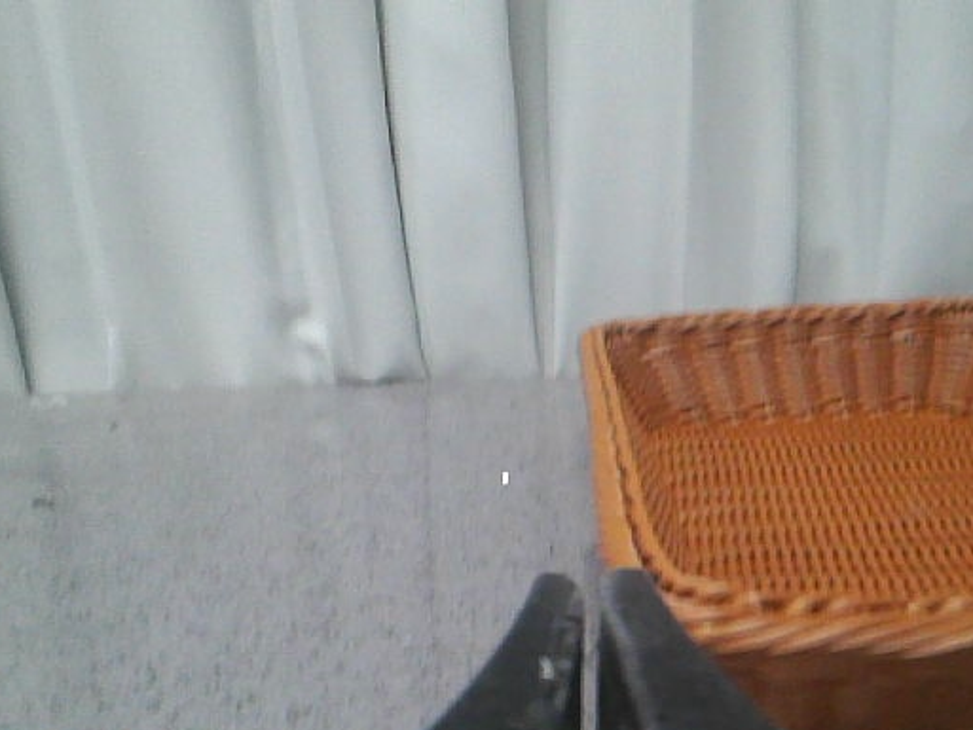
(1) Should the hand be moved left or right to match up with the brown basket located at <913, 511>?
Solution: Right
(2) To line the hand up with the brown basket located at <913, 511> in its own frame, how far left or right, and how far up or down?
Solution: Right by 14 cm; down by 10 cm
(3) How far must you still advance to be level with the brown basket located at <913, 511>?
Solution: 26 cm
